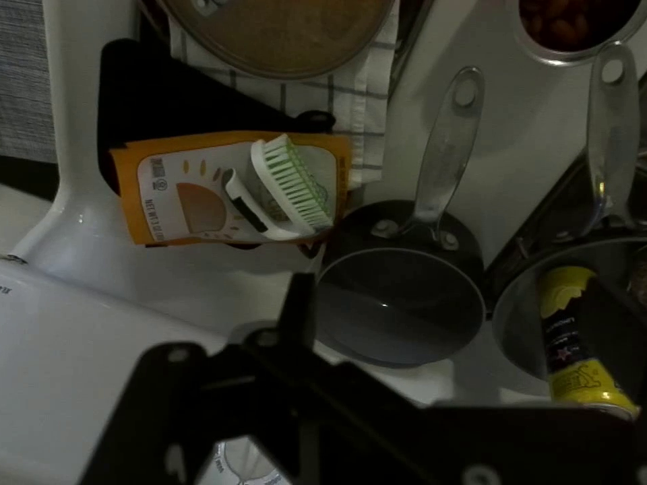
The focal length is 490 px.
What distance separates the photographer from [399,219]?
1.460 feet

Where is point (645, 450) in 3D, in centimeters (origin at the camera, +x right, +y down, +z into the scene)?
(4.8, 3.1, 7.1)

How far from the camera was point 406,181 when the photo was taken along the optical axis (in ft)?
1.516

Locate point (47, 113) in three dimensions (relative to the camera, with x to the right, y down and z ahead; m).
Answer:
(-0.388, -0.182, 0.725)

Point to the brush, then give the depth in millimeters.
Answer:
[295, 184], 405 millimeters

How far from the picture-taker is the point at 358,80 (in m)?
0.366

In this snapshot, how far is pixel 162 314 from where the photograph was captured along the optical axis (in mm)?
489

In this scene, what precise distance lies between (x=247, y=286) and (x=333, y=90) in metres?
0.277

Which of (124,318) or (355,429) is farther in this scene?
(124,318)

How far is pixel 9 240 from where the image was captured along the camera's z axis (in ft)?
2.591

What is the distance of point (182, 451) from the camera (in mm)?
87

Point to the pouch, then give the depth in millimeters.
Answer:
(194, 196), 417 millimeters

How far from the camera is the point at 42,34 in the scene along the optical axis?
0.643 m

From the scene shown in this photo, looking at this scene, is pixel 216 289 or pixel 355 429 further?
pixel 216 289

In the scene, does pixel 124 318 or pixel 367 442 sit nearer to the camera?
pixel 367 442

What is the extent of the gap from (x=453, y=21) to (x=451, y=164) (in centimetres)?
12.0

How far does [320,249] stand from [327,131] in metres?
0.174

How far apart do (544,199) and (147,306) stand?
1.336ft

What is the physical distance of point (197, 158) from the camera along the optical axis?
1.326 feet
